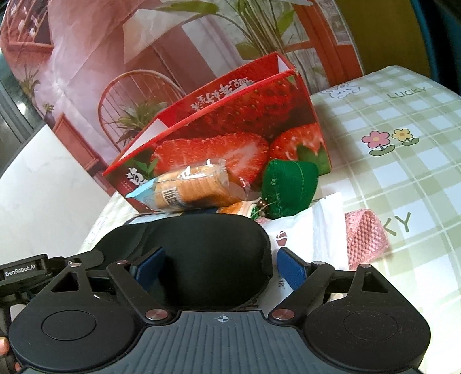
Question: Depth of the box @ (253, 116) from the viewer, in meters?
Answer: 0.202

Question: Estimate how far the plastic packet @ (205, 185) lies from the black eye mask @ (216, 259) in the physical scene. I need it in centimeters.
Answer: 7.8

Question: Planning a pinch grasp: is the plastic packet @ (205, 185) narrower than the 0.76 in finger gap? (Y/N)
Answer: N

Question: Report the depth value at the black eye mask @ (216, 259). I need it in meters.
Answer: 0.136

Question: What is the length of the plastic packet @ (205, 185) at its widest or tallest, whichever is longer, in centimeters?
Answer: 12.8

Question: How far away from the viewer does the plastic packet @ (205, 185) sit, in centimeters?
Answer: 19.2

